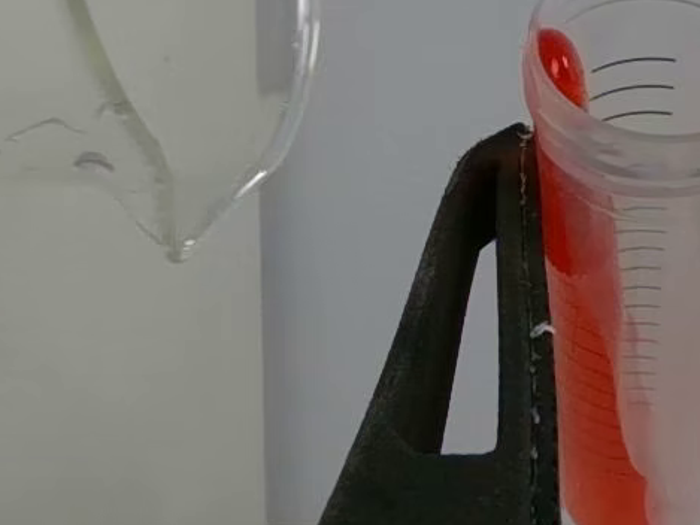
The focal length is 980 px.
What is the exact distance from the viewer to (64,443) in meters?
0.294

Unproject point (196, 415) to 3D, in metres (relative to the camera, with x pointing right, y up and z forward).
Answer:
(-0.051, -0.053, 0.369)

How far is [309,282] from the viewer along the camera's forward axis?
1.432 ft

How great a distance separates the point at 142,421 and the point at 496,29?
207 mm

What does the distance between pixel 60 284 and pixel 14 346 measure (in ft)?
0.079

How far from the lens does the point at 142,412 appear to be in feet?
1.091

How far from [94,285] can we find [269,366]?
14.5 centimetres

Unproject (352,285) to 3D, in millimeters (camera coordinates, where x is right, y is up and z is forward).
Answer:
(3, -10, 431)

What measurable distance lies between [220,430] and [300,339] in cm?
6.5

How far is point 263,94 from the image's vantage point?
16.77 inches

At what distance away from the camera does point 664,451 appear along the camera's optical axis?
0.462 ft

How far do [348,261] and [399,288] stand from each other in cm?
2.5

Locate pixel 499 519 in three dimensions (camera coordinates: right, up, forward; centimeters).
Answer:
(1.2, -2.0, 7.8)

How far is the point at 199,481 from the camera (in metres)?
0.372

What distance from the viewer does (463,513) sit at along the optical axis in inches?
3.12

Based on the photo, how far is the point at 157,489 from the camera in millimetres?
343

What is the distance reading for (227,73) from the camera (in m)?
0.393
